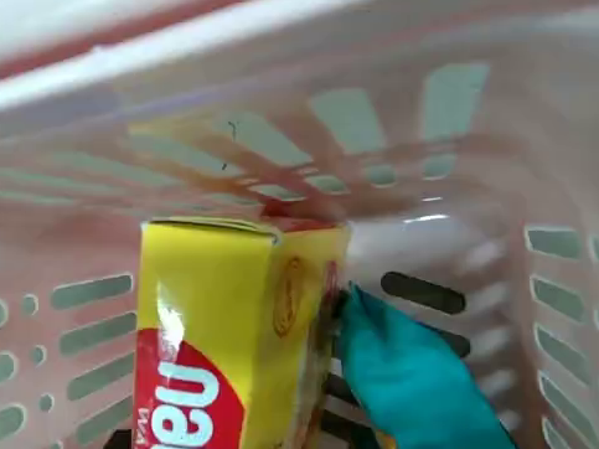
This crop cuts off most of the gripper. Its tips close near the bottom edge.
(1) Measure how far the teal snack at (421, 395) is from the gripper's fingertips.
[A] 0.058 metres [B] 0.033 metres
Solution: [A]
